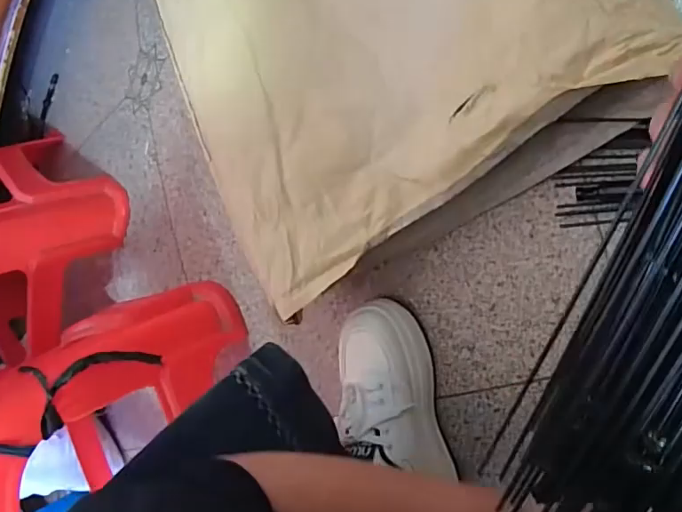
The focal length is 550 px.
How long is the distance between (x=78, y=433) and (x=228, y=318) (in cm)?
39.9

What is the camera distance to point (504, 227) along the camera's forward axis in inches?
20.09

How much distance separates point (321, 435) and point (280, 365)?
7.0 centimetres

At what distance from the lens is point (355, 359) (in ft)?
1.820

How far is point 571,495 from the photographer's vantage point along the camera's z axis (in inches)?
8.94

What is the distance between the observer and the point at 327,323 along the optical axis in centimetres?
65.4

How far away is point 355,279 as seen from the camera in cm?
61.7

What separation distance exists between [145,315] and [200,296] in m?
0.104

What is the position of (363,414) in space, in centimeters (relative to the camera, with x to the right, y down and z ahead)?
(1.9, 15.2, 51.5)

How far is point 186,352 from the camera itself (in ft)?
2.181

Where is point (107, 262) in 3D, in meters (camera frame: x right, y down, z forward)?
(-0.445, -0.005, 0.968)

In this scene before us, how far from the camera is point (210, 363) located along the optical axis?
2.211 feet

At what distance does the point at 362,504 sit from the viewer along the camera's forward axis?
293 mm

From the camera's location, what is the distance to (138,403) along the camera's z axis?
3.356 feet

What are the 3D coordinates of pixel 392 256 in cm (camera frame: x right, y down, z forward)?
(5.6, 0.1, 59.2)
